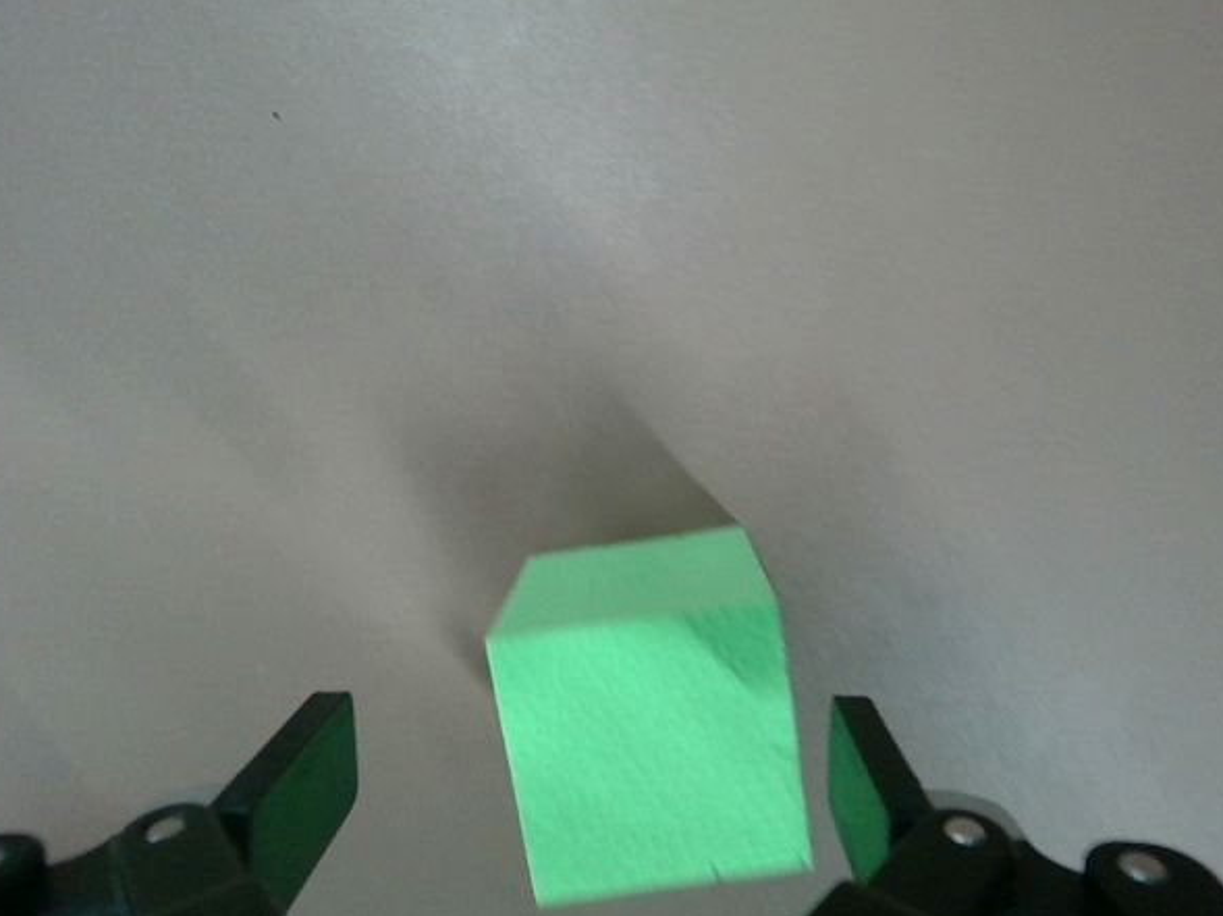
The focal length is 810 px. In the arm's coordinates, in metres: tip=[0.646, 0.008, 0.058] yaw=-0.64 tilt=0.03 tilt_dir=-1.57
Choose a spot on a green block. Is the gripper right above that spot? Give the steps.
Green block: pixel (638, 661)
Going straight down, the gripper lands at: (591, 738)
Error right in the image ≈ 0.010 m
Error up in the image ≈ 0.016 m
Image right, in the arm's axes = (cos(yaw), sin(yaw)) = (cos(-0.64), sin(-0.64)) = (0.802, -0.597)
Image up, in the arm's axes = (-sin(yaw), cos(yaw)) = (0.597, 0.802)
Move = error right * image right + error up * image up = 0.010 * (0.802, -0.597) + 0.016 * (0.597, 0.802) = (0.018, 0.007) m
New position = tip + move = (0.646, 0.008) + (0.018, 0.007) = (0.664, 0.015) m
Distance to move = sqrt(0.018^2 + 0.007^2) = 0.019 m
Lined up (within 0.02 m)? 0.019 < 0.02, so yes
